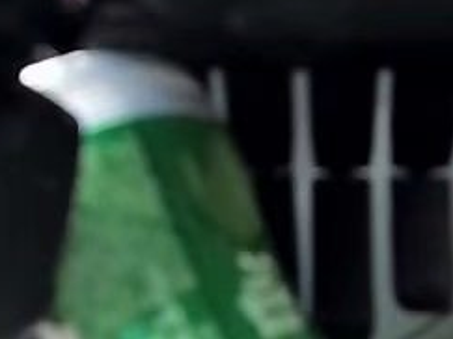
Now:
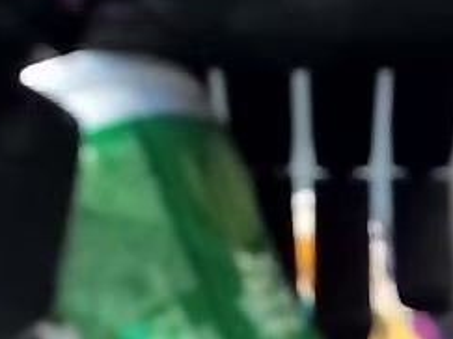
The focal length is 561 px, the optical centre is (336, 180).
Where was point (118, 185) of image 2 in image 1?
moved
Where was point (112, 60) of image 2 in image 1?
moved
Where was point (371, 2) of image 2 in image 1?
on the gripper
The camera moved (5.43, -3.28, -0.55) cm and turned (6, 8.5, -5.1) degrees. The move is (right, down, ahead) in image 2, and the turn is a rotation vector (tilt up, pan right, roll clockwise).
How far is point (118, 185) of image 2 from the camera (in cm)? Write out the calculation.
In image 1: it moved, so can't triangulate
Estimated depth ≈ 7.5 cm
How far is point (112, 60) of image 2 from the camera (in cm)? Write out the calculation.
In image 1: it moved, so can't triangulate
Estimated depth ≈ 8.1 cm
